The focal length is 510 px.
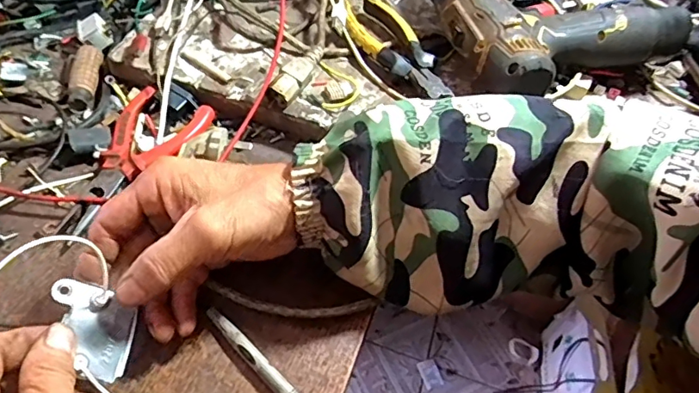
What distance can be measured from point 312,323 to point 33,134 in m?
0.267

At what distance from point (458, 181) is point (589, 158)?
7.9cm

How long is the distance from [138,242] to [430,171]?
7.04 inches

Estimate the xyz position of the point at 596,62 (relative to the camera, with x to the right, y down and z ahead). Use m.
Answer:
(0.205, -0.113, 0.427)

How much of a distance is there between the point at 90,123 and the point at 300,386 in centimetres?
26.6

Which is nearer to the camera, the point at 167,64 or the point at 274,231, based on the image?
the point at 274,231

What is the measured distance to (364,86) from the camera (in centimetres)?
43.6

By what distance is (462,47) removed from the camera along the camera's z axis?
415mm

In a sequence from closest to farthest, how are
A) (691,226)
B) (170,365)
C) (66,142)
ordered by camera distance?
1. (691,226)
2. (170,365)
3. (66,142)

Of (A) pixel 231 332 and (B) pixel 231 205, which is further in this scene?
(A) pixel 231 332

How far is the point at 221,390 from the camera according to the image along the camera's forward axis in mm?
306

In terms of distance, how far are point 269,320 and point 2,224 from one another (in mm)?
198

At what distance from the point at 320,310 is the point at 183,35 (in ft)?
0.914

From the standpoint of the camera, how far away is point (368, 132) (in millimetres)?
292

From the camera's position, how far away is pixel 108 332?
0.936 ft

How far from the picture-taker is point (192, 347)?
31.8cm

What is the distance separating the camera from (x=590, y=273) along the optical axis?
0.339 meters

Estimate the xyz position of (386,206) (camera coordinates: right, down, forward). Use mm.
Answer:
(22, 6, 309)

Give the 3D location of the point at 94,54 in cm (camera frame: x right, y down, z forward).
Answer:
(-22.7, -12.7, 43.9)

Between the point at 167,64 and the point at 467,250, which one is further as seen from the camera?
the point at 167,64

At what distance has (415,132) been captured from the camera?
297 millimetres

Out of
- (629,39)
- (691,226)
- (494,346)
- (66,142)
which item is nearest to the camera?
(691,226)

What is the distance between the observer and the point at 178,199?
28.8 cm
